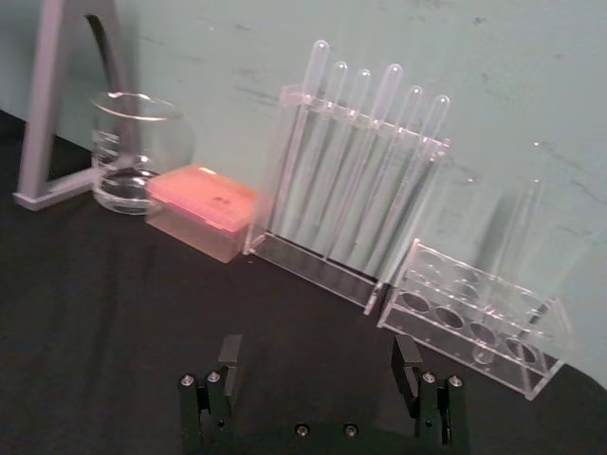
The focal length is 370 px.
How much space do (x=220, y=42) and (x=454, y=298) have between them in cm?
36.5

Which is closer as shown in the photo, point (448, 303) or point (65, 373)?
point (65, 373)

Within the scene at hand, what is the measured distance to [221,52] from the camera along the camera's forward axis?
413 mm

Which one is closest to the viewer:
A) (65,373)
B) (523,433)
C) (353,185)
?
(65,373)

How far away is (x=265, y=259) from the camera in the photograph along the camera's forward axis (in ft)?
1.384

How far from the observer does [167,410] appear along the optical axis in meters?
0.247

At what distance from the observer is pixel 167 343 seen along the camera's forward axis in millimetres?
291

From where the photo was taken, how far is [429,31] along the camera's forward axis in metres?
0.333

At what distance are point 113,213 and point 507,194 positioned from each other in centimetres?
41.9

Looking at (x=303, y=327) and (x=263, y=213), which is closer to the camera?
(x=303, y=327)

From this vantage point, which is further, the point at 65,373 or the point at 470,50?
the point at 470,50

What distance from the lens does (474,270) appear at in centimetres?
40.2

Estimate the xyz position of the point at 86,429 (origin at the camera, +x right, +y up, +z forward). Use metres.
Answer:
(-0.130, -0.123, 0.224)

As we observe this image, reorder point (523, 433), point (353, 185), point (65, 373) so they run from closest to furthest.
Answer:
point (65, 373), point (523, 433), point (353, 185)

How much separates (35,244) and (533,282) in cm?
49.6

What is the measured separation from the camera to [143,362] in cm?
27.2

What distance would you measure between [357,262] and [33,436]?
0.334m

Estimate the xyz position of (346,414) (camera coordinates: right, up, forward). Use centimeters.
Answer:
(3.4, -14.2, 28.2)

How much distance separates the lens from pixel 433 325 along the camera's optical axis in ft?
1.212

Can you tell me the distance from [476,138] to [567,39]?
10.0cm

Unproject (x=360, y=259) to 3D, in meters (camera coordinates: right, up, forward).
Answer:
(0.071, -0.038, 0.448)

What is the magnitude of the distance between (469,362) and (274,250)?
23.5 cm

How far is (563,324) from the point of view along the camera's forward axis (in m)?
0.357
